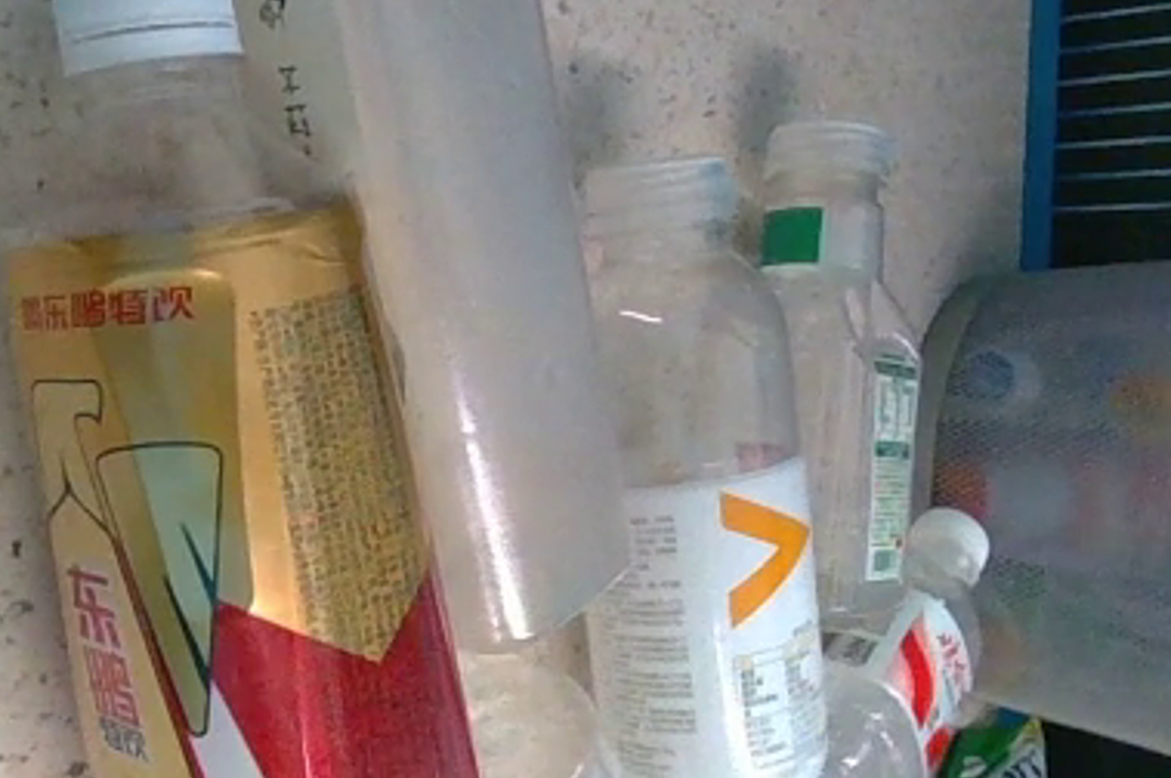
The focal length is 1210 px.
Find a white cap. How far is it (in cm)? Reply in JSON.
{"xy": [128, 7], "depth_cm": 19.6}
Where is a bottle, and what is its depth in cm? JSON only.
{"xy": [702, 637], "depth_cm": 31.8}
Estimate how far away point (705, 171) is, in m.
0.320
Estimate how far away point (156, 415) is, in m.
0.191
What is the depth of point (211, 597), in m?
0.197
